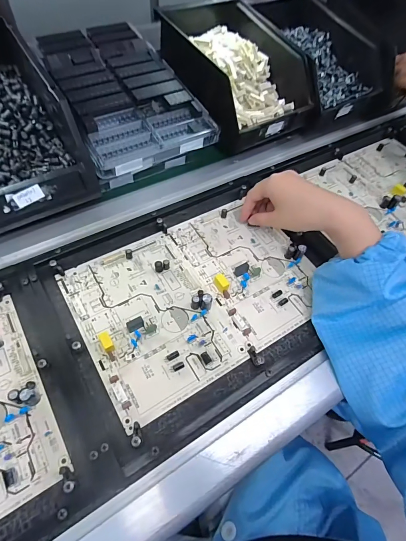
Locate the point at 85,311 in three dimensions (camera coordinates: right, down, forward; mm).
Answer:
(-131, 45, 357)

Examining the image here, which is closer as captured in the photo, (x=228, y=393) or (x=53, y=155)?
(x=228, y=393)

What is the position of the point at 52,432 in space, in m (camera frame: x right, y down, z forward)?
(-0.137, 0.148, 0.291)

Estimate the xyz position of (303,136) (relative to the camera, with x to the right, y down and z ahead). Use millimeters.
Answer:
(174, -231, 550)

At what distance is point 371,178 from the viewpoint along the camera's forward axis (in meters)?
0.53

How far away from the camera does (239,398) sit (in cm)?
32.1

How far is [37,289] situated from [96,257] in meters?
0.08

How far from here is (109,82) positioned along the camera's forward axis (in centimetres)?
42.5

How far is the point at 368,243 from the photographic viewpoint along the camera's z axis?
0.33m

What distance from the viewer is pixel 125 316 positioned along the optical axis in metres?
0.36

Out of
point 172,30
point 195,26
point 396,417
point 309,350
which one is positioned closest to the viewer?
point 396,417

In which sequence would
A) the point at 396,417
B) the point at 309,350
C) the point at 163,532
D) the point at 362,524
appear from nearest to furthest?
1. the point at 163,532
2. the point at 396,417
3. the point at 309,350
4. the point at 362,524

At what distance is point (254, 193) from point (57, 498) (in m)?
0.37

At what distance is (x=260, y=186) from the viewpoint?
1.281 ft

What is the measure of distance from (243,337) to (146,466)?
15.6cm

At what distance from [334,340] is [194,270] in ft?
0.58

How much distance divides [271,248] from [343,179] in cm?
19.9

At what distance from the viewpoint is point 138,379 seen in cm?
32.4

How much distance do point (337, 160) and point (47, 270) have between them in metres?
0.48

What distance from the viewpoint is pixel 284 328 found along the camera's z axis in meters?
0.37

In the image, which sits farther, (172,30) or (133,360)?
(172,30)

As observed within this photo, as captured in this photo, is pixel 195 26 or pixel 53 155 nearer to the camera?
pixel 53 155

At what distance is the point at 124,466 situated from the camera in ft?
0.91
